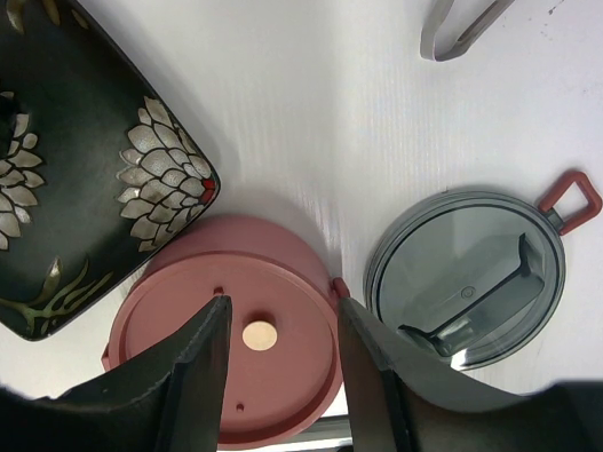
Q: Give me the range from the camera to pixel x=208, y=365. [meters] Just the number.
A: 0.109
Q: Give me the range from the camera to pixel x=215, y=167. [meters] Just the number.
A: 0.298
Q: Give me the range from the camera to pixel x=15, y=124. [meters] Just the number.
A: 0.273
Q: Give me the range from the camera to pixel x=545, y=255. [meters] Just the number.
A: 0.315
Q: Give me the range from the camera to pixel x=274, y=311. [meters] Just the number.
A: 0.267
